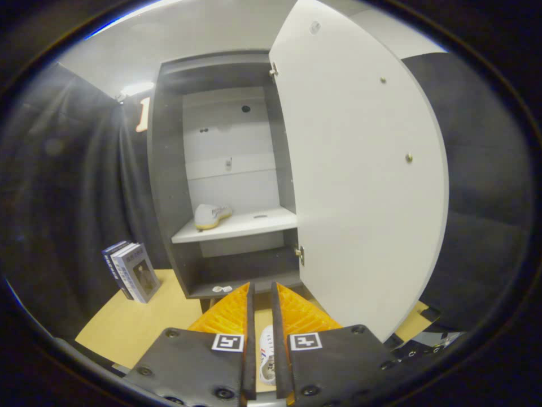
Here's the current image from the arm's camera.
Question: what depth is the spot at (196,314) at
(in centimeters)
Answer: It's roughly 47.9 cm from the lens.

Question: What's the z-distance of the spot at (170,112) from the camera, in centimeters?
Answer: Estimated at 46.7 cm.

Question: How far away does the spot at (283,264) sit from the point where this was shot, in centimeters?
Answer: I'd estimate 58.5 cm.

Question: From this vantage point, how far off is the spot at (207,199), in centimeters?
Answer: About 67.6 cm.

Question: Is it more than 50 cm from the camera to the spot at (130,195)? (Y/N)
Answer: Y

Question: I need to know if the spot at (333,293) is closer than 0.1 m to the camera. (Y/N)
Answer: N

